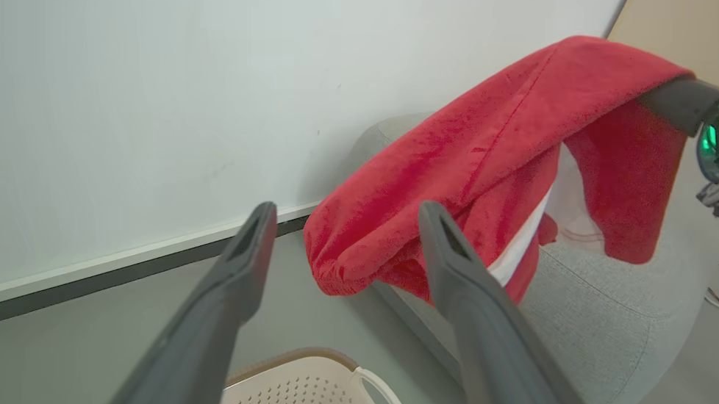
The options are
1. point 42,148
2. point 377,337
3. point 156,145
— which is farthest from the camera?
point 377,337

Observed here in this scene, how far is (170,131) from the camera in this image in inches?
21.14

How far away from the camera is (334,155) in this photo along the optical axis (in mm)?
804

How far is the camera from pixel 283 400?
47.1 cm

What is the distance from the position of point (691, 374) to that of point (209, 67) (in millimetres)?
1106

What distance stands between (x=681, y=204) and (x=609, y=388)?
1.179 feet

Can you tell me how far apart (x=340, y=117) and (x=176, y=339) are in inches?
28.52

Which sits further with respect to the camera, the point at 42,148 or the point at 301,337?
the point at 301,337

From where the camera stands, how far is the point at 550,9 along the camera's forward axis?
1079mm

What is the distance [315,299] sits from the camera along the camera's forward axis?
0.703 metres

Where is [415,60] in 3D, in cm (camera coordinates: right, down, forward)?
(12.9, -32.3, 81.9)

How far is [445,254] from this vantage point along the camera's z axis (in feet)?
0.303

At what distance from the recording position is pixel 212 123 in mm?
575

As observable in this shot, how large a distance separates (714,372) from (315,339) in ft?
2.818

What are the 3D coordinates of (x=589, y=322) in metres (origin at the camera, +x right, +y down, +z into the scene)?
(0.271, 0.143, 0.424)

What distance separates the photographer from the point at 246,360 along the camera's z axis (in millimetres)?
563

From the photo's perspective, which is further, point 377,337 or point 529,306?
point 377,337

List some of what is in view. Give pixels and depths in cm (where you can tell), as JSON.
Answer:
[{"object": "seat", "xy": [606, 322], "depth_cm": 41.9}, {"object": "hanging garment", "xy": [503, 138]}, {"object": "basket", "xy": [312, 395], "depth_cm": 48.7}]
